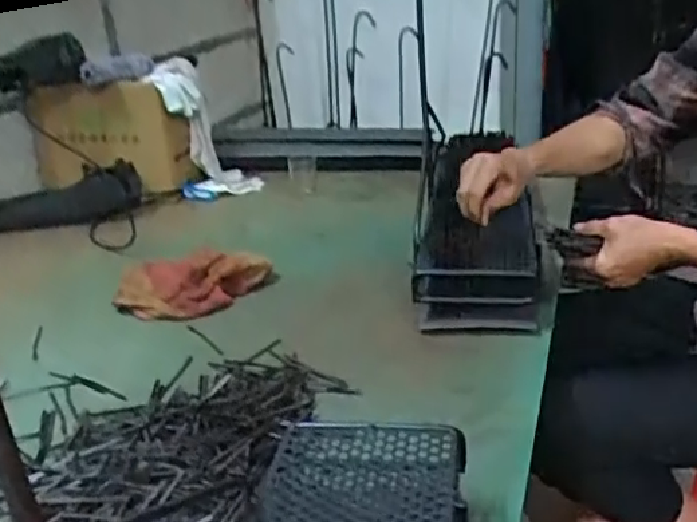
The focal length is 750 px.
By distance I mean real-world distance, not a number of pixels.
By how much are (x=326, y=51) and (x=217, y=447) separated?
6.624 feet

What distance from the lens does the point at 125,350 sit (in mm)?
997

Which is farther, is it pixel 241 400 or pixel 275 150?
pixel 275 150

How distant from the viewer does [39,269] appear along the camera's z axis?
4.334 feet

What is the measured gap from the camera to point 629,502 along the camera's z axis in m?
0.992

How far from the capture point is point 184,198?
1.588 metres

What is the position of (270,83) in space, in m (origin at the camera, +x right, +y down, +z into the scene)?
(-0.266, -0.602, 2.551)

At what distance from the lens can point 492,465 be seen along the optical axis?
2.254ft

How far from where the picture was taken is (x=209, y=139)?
1.605 m

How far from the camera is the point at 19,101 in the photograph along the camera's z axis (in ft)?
5.127

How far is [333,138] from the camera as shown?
1772 mm

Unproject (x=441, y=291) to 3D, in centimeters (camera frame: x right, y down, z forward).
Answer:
(11.8, 3.8, 95.0)

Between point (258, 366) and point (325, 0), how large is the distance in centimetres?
178.6

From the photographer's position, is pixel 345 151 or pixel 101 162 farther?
pixel 345 151

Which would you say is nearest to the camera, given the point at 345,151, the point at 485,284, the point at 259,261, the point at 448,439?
the point at 448,439

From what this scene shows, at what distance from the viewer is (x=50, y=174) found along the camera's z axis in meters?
1.646

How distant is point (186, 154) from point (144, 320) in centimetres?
62.5

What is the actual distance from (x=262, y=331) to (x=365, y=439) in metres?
0.456

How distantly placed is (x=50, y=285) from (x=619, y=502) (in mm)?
952

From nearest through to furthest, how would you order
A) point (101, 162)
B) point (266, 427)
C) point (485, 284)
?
point (266, 427) → point (485, 284) → point (101, 162)

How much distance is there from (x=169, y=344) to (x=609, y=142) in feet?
2.119

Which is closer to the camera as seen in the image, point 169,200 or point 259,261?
point 259,261

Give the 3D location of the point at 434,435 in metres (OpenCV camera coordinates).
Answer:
(0.069, 0.140, 0.602)
